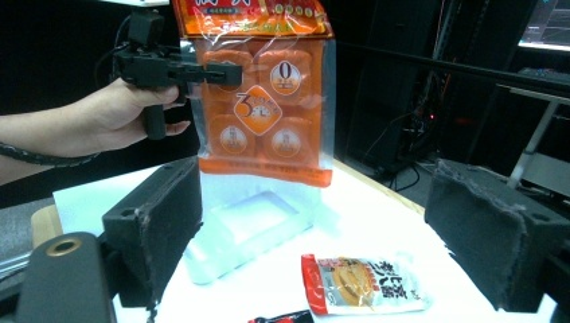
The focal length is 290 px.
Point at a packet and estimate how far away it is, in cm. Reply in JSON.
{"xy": [352, 285], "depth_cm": 35.9}
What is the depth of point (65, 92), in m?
0.974
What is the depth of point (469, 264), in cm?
7.9
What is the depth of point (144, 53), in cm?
31.4
